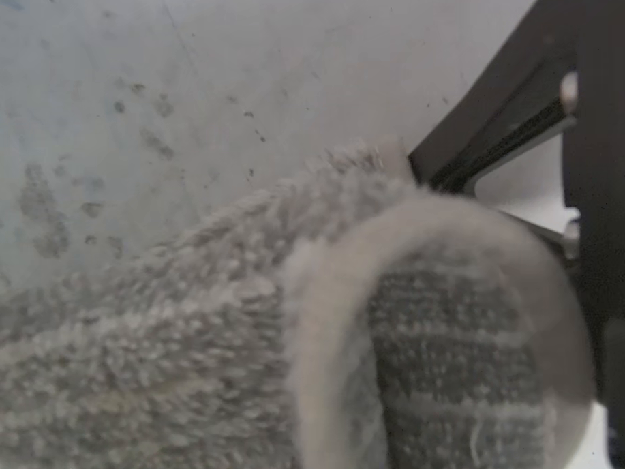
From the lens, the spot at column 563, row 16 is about 6.2cm away.
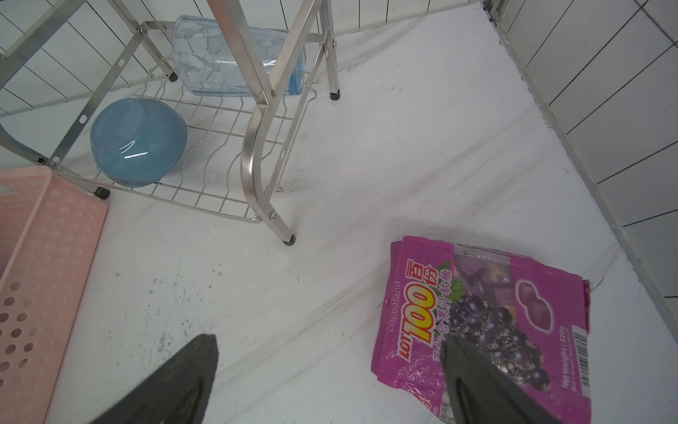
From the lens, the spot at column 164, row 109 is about 30.1cm away.
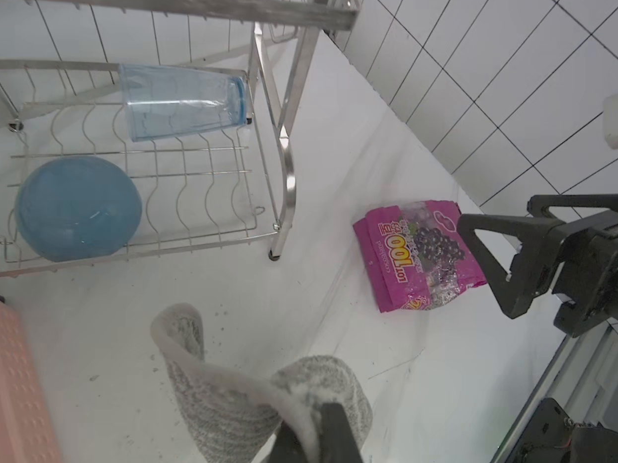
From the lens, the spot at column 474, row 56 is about 51.8cm away.
